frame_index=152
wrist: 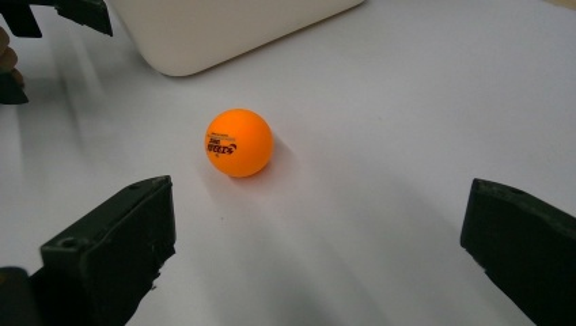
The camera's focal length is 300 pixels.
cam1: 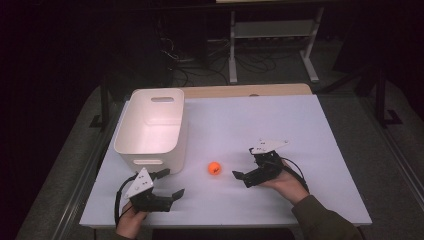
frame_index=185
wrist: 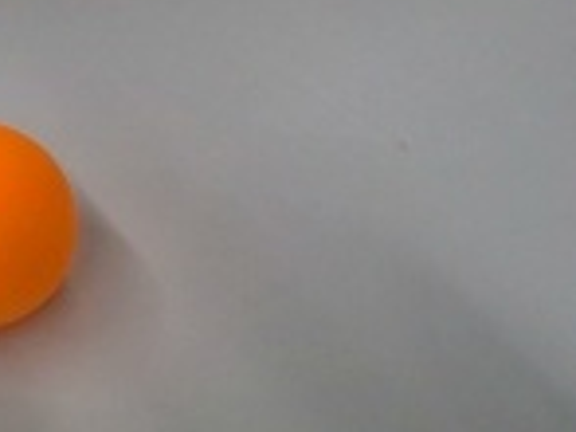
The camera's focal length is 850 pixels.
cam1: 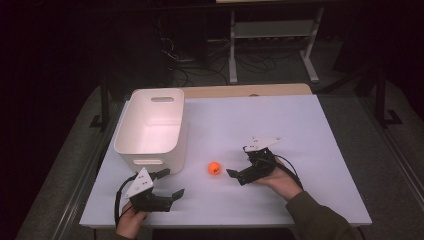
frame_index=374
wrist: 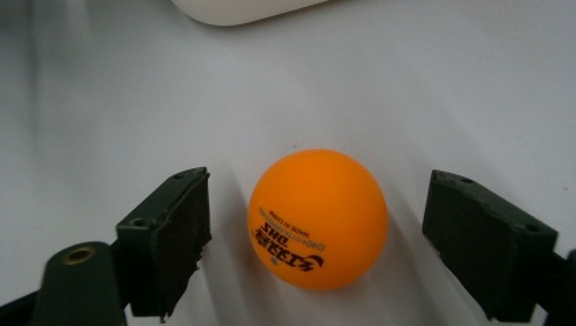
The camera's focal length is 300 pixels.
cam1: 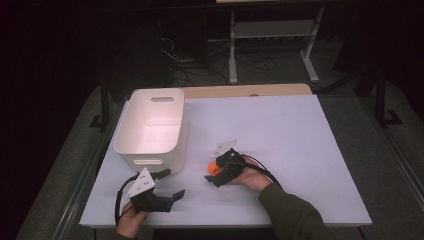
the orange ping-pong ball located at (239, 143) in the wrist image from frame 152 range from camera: 15.8 centimeters
